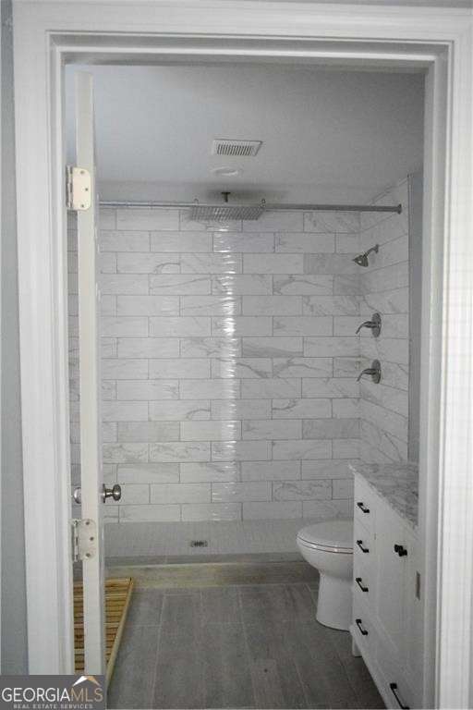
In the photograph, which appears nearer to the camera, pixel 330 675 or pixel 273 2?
pixel 273 2

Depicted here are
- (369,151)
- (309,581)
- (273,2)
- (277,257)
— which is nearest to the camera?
(273,2)

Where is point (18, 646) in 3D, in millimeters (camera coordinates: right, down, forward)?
(-480, 643, 1298)

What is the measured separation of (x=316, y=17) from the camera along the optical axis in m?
1.30

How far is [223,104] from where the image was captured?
8.09 feet

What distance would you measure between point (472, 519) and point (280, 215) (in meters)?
3.57

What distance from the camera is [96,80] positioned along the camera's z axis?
2.21 m

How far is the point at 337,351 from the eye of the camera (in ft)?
15.4

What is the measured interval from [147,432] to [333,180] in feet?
7.63

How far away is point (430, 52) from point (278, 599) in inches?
120

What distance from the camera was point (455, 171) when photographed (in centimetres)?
131

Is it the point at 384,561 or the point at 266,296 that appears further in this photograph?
the point at 266,296

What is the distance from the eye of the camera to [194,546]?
4.13 meters

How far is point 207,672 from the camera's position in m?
2.74

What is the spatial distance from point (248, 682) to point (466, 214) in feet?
7.47

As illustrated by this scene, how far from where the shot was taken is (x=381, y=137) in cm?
290

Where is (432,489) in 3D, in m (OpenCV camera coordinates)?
(0.46, 0.31, 1.38)

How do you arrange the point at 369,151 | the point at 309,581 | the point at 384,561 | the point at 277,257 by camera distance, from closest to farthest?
the point at 384,561 → the point at 369,151 → the point at 309,581 → the point at 277,257

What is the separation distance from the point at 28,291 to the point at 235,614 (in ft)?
8.68

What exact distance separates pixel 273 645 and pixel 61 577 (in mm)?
2000

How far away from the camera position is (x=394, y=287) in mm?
3957

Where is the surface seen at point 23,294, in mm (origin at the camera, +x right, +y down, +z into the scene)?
(-460, -131, 1271)

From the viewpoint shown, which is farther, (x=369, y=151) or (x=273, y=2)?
(x=369, y=151)
